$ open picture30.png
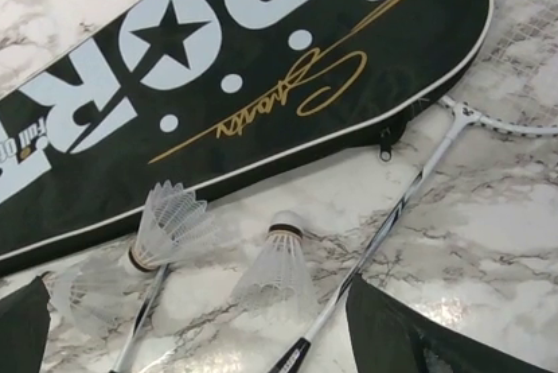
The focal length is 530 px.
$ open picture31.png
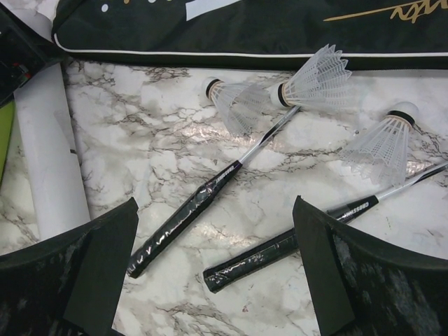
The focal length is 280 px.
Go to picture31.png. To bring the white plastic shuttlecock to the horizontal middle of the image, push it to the left.
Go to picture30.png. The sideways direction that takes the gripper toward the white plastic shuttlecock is left.
